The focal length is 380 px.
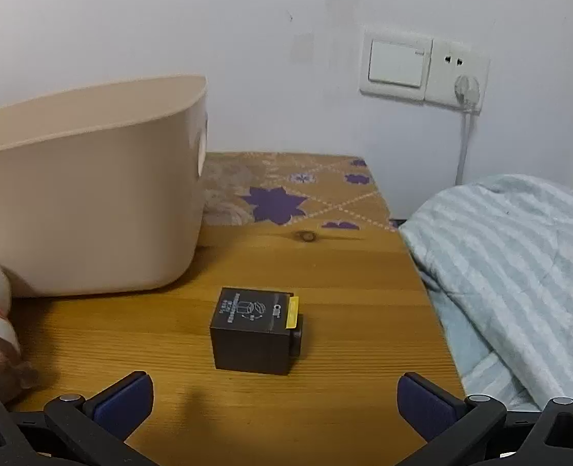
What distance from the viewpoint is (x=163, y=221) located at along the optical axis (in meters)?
0.220

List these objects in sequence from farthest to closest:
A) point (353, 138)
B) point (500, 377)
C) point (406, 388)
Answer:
point (353, 138) > point (500, 377) > point (406, 388)

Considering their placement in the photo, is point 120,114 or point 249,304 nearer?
point 249,304

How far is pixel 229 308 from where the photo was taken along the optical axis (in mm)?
193

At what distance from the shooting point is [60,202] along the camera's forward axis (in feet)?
0.624

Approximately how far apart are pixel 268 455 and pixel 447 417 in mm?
97

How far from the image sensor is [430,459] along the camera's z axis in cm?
6.1

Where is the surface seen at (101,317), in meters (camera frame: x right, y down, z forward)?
(-0.122, 0.052, 0.228)

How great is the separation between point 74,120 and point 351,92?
32.9cm

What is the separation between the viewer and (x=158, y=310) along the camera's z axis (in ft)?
0.776

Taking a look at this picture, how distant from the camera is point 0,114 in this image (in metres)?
0.324

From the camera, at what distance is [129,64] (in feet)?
1.443

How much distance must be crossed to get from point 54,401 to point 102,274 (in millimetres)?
162

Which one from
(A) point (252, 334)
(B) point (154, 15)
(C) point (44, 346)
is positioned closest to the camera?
(A) point (252, 334)

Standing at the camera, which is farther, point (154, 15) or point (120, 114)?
point (154, 15)

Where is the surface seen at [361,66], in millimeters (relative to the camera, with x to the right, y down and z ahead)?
(94, -211, 446)

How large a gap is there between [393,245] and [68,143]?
253mm

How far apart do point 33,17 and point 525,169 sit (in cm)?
74.6

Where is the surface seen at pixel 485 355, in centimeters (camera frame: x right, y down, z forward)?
(16.0, 9.2, 26.6)

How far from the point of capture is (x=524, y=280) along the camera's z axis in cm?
26.8

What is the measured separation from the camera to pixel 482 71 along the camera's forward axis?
1.434ft

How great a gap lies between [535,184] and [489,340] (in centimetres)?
20.0

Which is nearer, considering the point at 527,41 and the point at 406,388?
the point at 406,388
